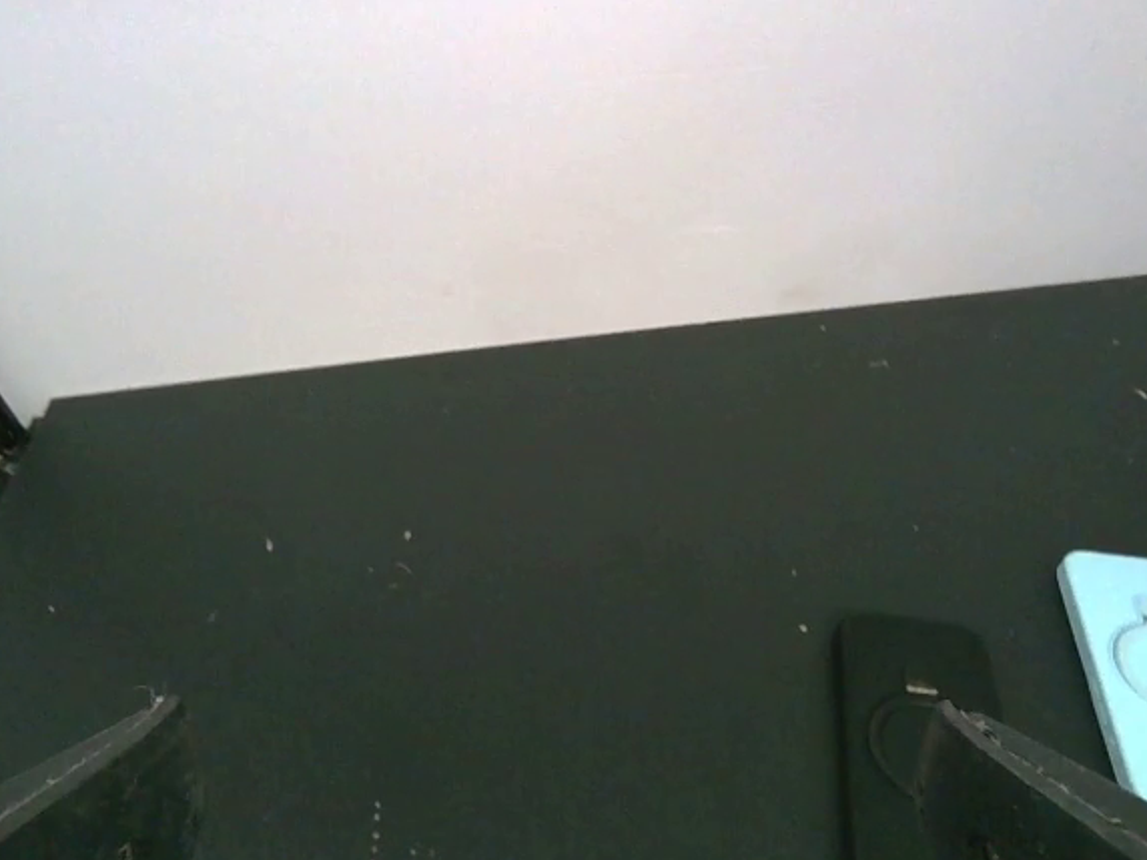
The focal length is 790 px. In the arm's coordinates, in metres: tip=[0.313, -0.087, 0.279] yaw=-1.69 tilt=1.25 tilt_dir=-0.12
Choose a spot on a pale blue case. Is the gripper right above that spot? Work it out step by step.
Pale blue case: at (1127, 606)
Where the gripper would land: below the picture
Offset right in the picture ≈ 0.298 m
Offset up in the picture ≈ 0.211 m
Picture right, in the arm's axes = (cos(yaw), sin(yaw)) = (cos(-1.69), sin(-1.69)) = (-0.119, -0.993)
Picture up, in the arm's axes = (-sin(yaw), cos(yaw)) = (0.993, -0.119)
Move = offset right · picture right + offset up · picture up = 0.298 · (-0.119, -0.993) + 0.211 · (0.993, -0.119) = (0.174, -0.321) m
New position = tip + move = (0.313, -0.087) + (0.174, -0.321) = (0.487, -0.408) m
Length of the move = √(0.174² + (-0.321)²) = 0.365 m
Lined up (within 0.02 m)? 0.365 ≥ 0.02, so no
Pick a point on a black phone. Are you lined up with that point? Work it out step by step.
Black phone: at (901, 666)
Where the gripper would land: below the picture
Offset right in the picture ≈ 0.167 m
Offset up in the picture ≈ 0.176 m
Picture right, in the arm's axes = (cos(yaw), sin(yaw)) = (cos(-1.69), sin(-1.69)) = (-0.119, -0.993)
Picture up, in the arm's axes = (-sin(yaw), cos(yaw)) = (0.993, -0.119)
Move = offset right · picture right + offset up · picture up = 0.167 · (-0.119, -0.993) + 0.176 · (0.993, -0.119) = (0.155, -0.187) m
New position = tip + move = (0.313, -0.087) + (0.155, -0.187) = (0.468, -0.274) m
Length of the move = √(0.155² + (-0.187)²) = 0.243 m
Lined up (within 0.02 m)? 0.243 ≥ 0.02, so no
